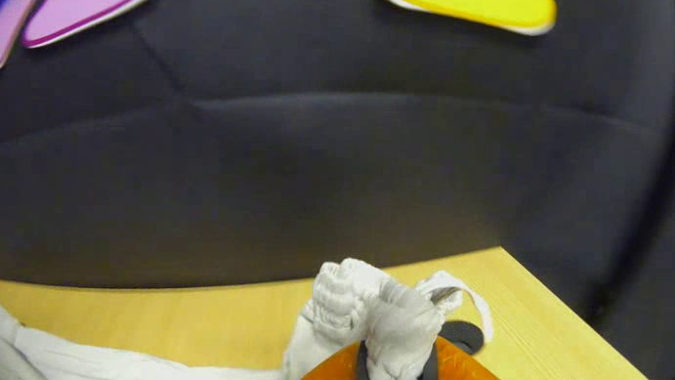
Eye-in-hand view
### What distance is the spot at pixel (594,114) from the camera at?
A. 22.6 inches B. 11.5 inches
B

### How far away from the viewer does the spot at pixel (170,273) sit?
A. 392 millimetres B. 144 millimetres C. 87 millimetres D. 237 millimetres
A

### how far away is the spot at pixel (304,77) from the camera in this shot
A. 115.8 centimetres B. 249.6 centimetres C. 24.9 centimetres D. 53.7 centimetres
C

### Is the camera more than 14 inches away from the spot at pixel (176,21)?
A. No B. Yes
A

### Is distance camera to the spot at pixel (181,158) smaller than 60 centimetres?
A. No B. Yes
B

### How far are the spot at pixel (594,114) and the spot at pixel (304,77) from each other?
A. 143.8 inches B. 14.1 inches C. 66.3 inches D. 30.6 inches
B

